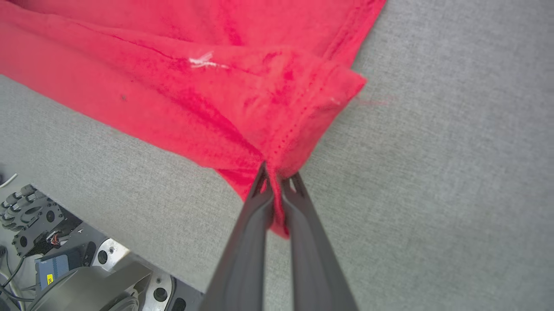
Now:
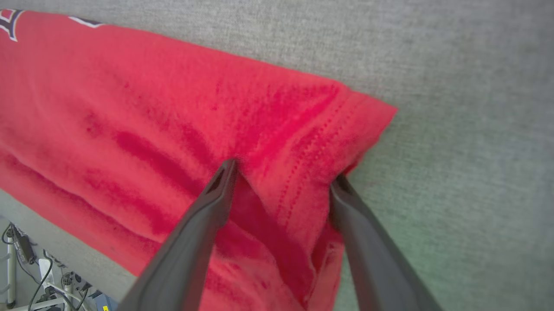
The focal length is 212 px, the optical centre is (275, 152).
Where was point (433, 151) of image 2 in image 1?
[390, 106]
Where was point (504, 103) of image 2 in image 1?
[431, 84]
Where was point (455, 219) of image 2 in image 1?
[400, 150]
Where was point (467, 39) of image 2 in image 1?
[414, 46]
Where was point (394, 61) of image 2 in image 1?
[374, 51]
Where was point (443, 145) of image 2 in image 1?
[396, 103]
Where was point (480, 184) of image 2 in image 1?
[415, 129]
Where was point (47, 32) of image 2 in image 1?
out of view
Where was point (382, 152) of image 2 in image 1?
[361, 103]
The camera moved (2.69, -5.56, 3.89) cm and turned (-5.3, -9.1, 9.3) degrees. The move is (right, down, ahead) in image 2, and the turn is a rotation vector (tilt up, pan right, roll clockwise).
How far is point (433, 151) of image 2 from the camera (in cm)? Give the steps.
Same point in image 1: (390, 106)
Lens distortion: small
With the camera's turn undone = (390, 106) rotated by (5.3, 9.1, -9.3) degrees = (430, 55)
Disparity in y = 55 - 151 = -96 px
Pixels from centre = 55 - 152 = -97 px
Depth = (focal length * move down - pixels from centre * move ahead) / disparity = (212 * (-5.56) - (-97) * 3.89) / (-96) = (-1178.72 - (-377.33)) / (-96) = -801.39 / (-96) = 8.3 cm
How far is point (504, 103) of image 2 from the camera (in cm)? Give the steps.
Same point in image 1: (431, 84)
Lens distortion: too large to triangulate
Depth by eye ≈ 7.4 cm
